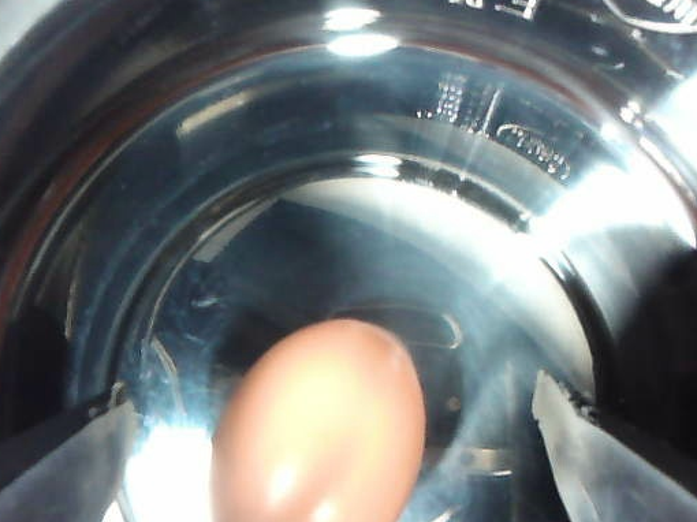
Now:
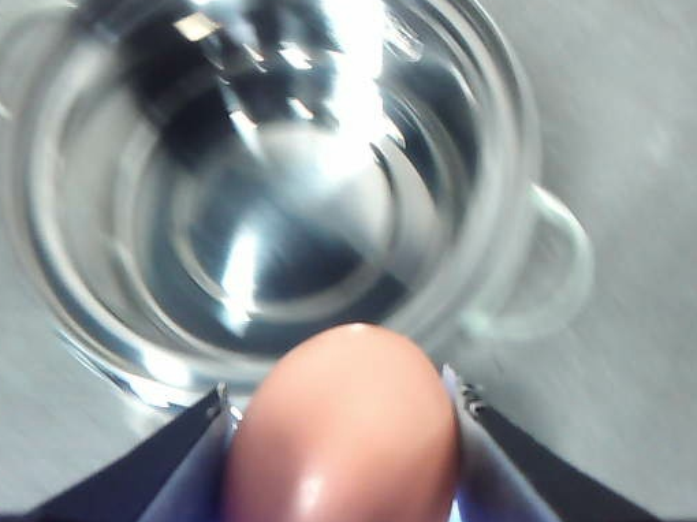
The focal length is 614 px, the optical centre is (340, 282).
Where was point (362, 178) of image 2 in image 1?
[541, 308]
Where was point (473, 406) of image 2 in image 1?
on the gripper
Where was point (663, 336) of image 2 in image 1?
out of view
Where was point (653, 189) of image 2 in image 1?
out of view
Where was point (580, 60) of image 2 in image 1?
out of view
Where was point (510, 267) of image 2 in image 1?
out of view
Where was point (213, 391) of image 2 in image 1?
on the gripper
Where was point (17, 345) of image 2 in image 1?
out of view
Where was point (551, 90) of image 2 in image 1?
out of view
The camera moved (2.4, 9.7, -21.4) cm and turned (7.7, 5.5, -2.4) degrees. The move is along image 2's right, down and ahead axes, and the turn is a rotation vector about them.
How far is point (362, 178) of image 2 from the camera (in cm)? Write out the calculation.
Match in image 1: (541, 308)
Lens distortion: small
Without the rotation = (541, 308) rotated by (-7.7, -5.5, 2.4) degrees = (477, 397)
Shift in y = 397 - 178 = 219 px
Pixels from centre = 397 - 282 = 115 px
Depth = (focal length * move down - pixels from centre * move ahead) / shift = (614 * 9.7 - 115 * (-21.4)) / 219 = (5955.8 - (-2461)) / 219 = 8416.8 / 219 = 38.4 cm
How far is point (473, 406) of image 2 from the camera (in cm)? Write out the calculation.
Match in image 1: it moves with the camera, so can't triangulate
Depth ≈ 12.2 cm
